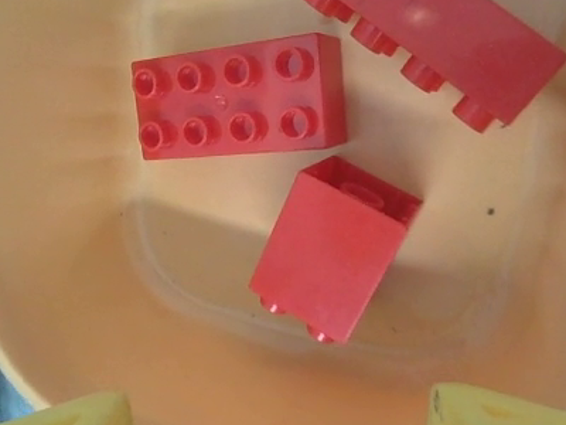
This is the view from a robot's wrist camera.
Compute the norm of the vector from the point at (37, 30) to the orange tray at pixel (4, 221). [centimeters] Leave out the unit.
5.7
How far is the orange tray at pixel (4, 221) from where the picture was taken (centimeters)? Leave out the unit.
16.2
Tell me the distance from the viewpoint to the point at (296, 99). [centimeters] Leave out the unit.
15.5
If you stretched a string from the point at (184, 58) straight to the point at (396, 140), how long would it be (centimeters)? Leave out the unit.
6.8
